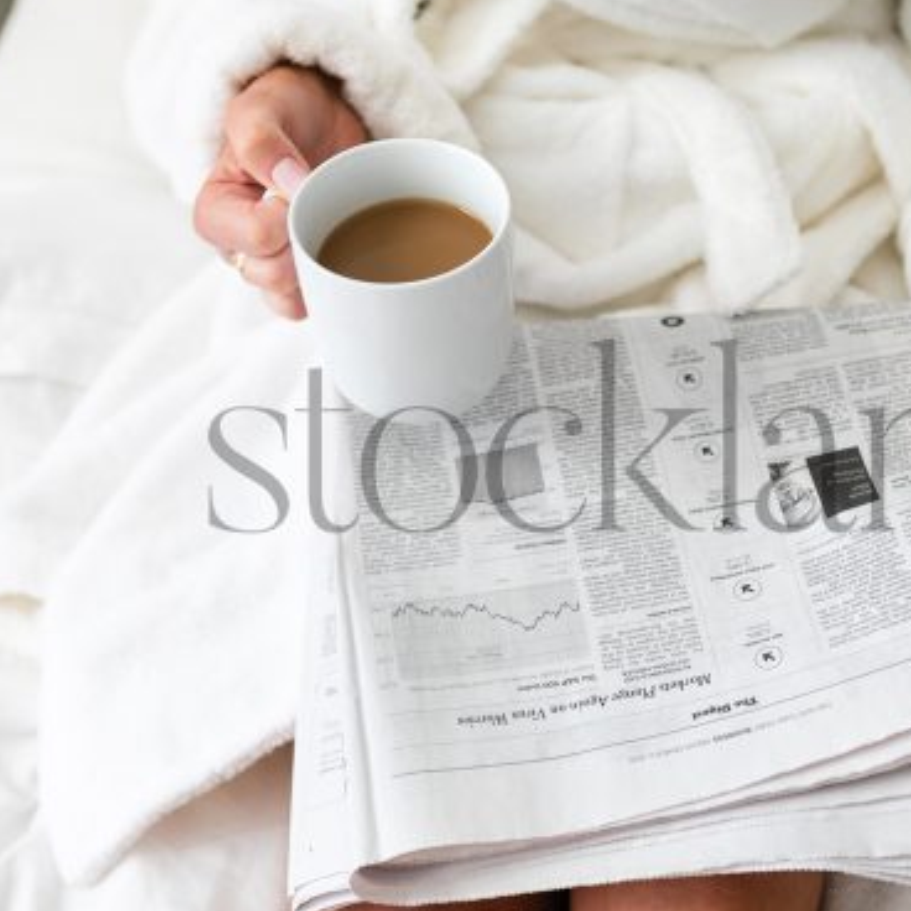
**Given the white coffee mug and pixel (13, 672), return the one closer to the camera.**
The white coffee mug.

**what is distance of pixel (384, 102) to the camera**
898 millimetres.

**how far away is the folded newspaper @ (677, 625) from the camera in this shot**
791 millimetres.

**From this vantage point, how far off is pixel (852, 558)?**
805 millimetres.

